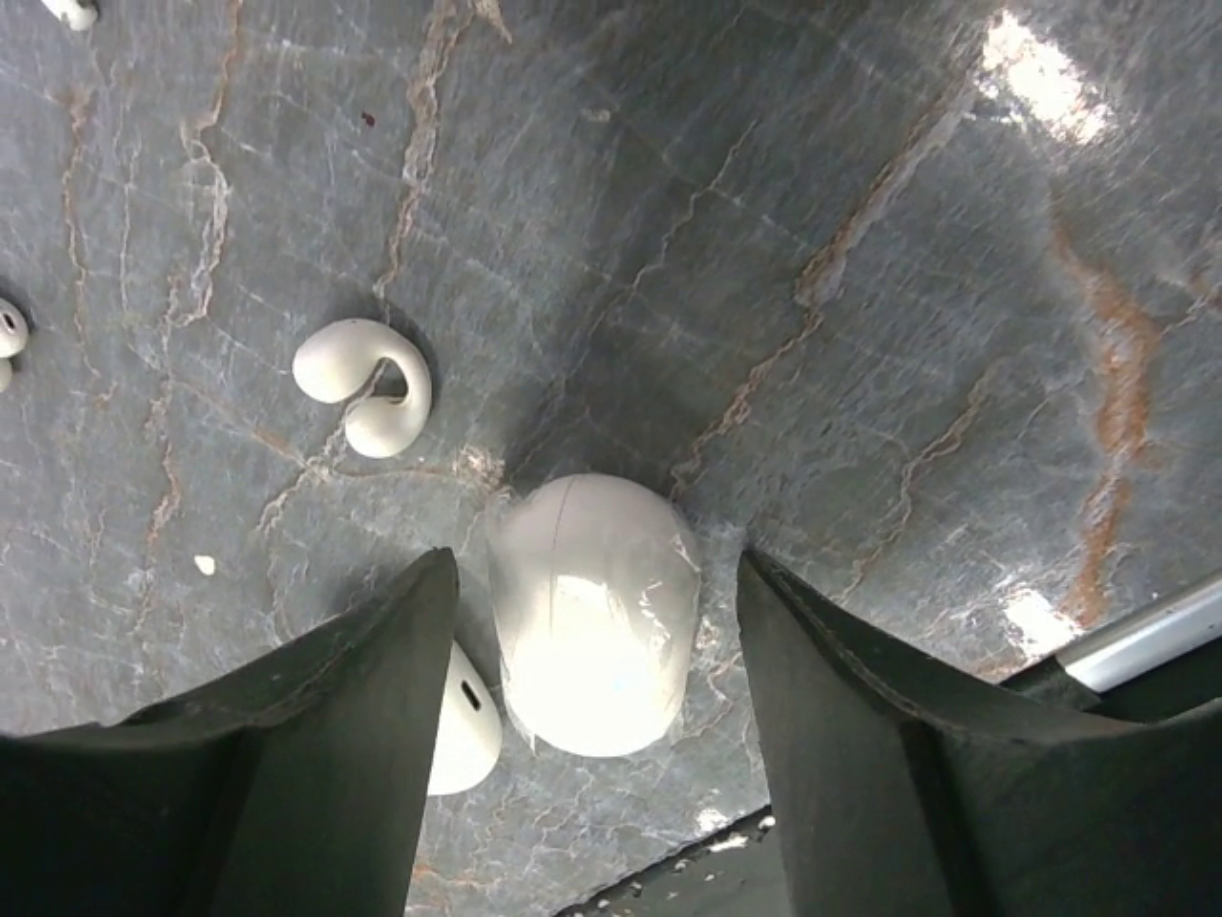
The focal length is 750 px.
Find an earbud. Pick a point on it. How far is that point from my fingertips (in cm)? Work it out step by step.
Where the fingertips would meet: at (597, 564), depth: about 14.9 cm
Earbud: at (340, 354), depth: about 14.0 cm
Forward = object depth - fingertip depth = 14.0 - 14.9 = -0.9 cm
Right of the fingertips: about -4.8 cm
Down from the fingertips: about -4.1 cm
Total distance = sqrt(forward^2 + right^2 + down^2) = sqrt((-0.9)^2 + (-4.8)^2 + (-4.1)^2) = 6.4 cm
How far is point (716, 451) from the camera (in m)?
0.14
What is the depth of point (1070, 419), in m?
0.12
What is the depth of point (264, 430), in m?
0.17
